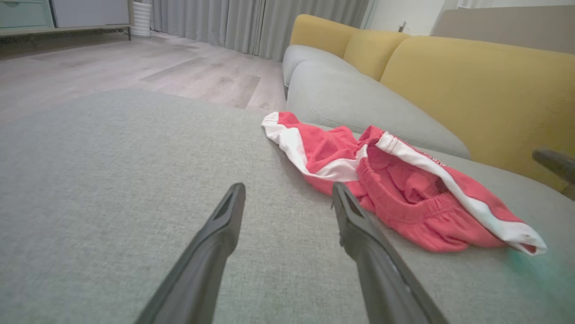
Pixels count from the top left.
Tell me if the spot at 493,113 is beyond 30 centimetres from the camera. yes
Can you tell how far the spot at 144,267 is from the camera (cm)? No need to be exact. The camera is 14 centimetres from the spot at 144,267.
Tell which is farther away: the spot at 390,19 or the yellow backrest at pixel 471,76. The farther one is the spot at 390,19.
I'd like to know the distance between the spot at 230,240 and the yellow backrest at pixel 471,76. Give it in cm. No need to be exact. Around 109 centimetres.
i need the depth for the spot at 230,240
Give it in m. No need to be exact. Around 0.08 metres.
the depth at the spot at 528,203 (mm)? It's about 336 millimetres away.
